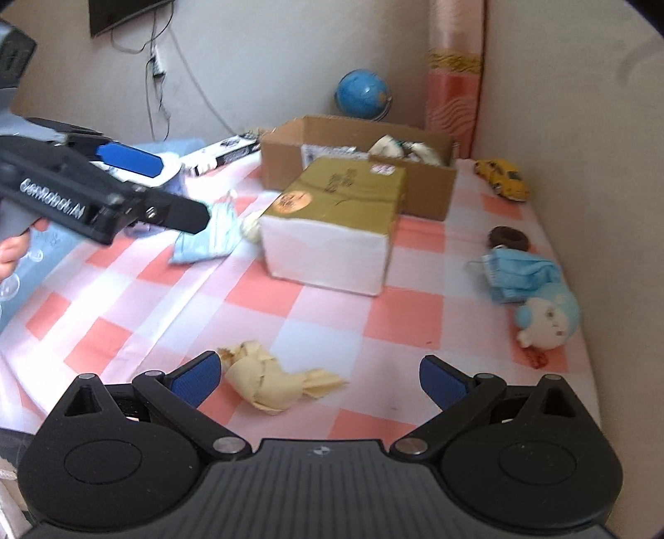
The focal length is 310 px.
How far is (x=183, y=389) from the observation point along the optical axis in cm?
9.5

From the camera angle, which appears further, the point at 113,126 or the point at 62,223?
the point at 113,126

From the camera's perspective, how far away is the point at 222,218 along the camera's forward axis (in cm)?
27.5

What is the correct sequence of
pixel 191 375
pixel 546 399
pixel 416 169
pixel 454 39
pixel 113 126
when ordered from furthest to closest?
pixel 113 126, pixel 454 39, pixel 416 169, pixel 191 375, pixel 546 399

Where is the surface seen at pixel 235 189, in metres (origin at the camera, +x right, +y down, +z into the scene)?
(-0.117, -0.128, 0.393)

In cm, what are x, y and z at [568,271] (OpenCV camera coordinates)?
(25.6, -1.3, 24.5)

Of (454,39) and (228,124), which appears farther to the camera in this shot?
(228,124)

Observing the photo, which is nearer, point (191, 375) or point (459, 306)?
point (191, 375)

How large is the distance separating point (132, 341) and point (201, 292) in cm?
7.2

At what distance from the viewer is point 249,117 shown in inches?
51.58

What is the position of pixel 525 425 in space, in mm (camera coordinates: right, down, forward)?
(47, 32, 54)

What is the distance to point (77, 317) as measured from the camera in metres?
0.224

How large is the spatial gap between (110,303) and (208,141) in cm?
149.9

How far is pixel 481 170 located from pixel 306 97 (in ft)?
3.470

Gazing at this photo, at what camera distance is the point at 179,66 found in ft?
3.813

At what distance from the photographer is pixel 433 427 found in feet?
0.202

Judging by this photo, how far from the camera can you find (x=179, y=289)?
9.78 inches

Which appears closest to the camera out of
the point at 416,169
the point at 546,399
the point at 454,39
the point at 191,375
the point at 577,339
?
the point at 546,399

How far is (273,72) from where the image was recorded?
1.133m

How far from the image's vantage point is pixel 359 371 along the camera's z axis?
0.187 meters

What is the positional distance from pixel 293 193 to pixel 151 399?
20.1cm

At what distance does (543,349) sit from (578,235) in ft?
0.477

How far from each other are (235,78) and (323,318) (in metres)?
1.439
